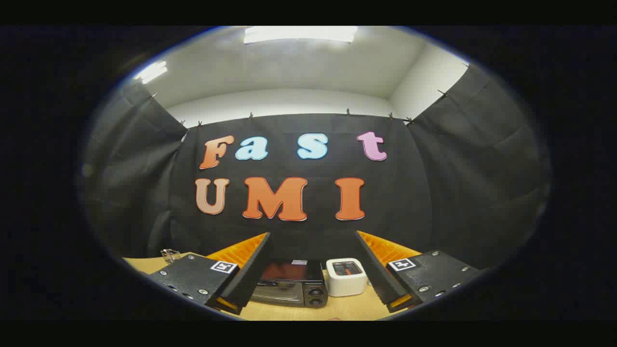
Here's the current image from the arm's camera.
How far is point (229, 86) to the toaster oven at pixel (289, 284)?
Answer:
248.1 cm.
camera to the toaster oven at pixel (289, 284) distance pls
Answer:
36.0 cm.
Farther one, point (355, 205) or point (219, 125)?
Answer:
Point (219, 125).
How far does point (395, 122) lie from the point of view of this shot?
Answer:
108.0 cm.
Please compute the straight-line distance between point (395, 122) and point (219, 125).
Answer:
145.0 cm.
Tell me if point (236, 82) is nearer to the camera than 100 cm. Write 1 for yes and 0 for no.
Answer:
0
